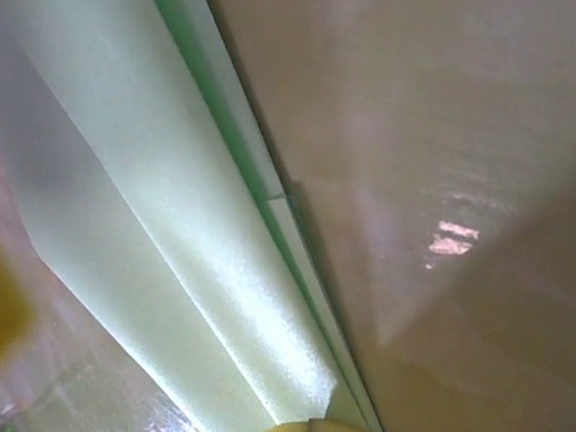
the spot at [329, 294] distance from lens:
79 mm
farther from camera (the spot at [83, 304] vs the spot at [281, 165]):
the spot at [83, 304]
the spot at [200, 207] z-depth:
92 mm
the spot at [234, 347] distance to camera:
99 mm
